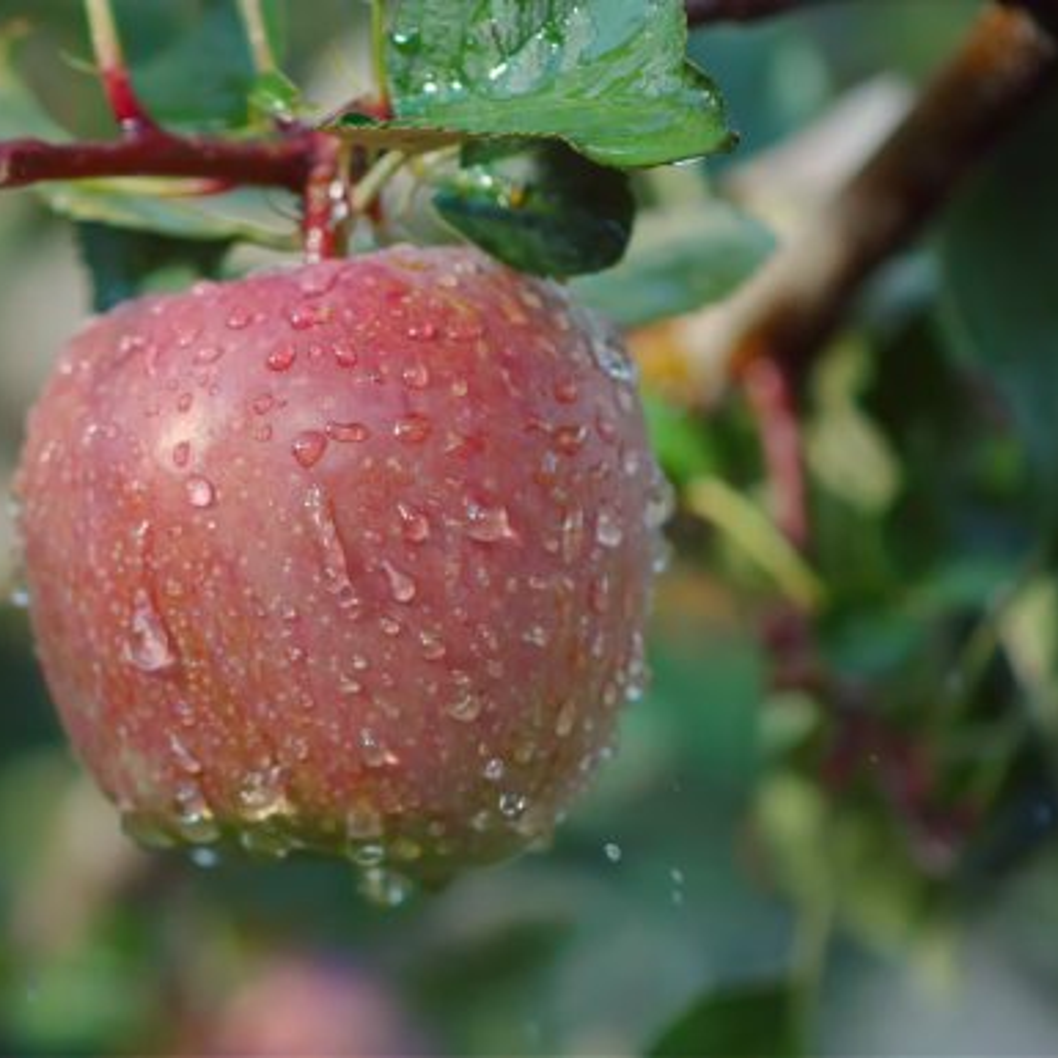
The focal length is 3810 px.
(1) Estimate the red apple's real width, not how big it looks in the image.
Solution: approx. 75mm
(2) Give the depth of the red apple relative to the camera.
Solution: approx. 442mm
